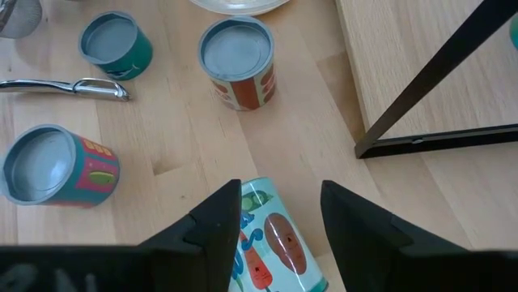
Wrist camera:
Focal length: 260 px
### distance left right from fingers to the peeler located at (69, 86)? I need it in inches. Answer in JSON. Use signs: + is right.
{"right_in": -8.3}

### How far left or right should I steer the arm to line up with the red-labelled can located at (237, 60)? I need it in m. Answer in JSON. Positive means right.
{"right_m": -0.028}

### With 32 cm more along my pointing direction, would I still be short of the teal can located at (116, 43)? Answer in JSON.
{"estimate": false}

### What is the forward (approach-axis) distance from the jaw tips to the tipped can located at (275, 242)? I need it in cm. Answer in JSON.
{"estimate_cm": 3.9}

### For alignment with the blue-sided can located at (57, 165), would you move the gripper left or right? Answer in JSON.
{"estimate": "left"}

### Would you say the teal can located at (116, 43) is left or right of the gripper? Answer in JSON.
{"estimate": "left"}

